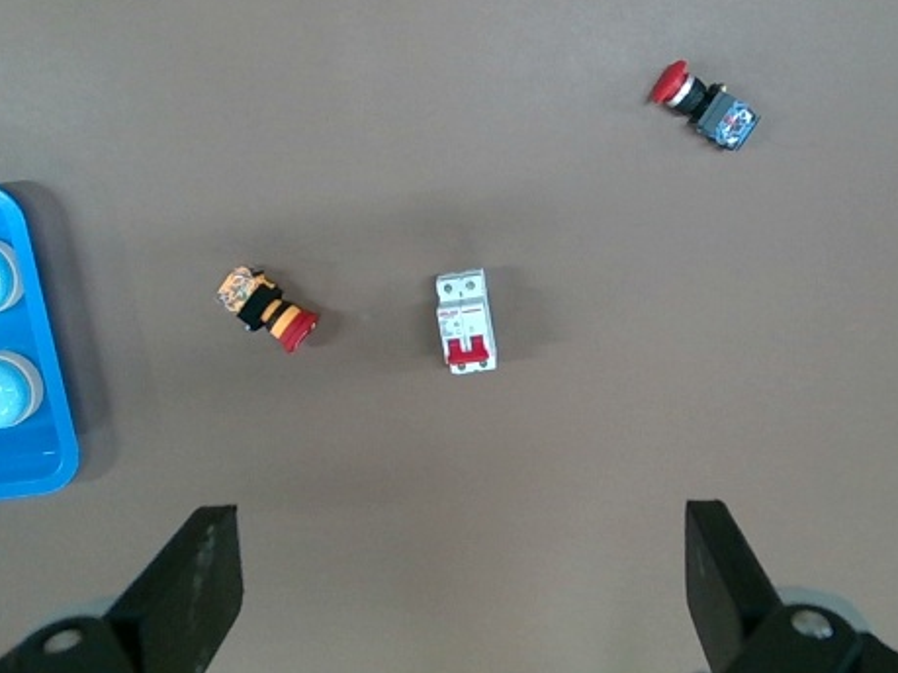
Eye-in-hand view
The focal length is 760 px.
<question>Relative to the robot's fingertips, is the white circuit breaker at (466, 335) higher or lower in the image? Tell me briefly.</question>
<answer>The white circuit breaker at (466, 335) is higher in the image.</answer>
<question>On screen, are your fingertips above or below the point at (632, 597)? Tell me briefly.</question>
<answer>The fingertips appear above the point at (632, 597) in the picture.</answer>
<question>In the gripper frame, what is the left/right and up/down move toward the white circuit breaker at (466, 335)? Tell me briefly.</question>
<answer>Move 0.02 m left and 0.06 m down.</answer>
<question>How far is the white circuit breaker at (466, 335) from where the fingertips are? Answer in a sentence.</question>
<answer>The separation between the fingertips and the white circuit breaker at (466, 335) measures 0.41 m.</answer>
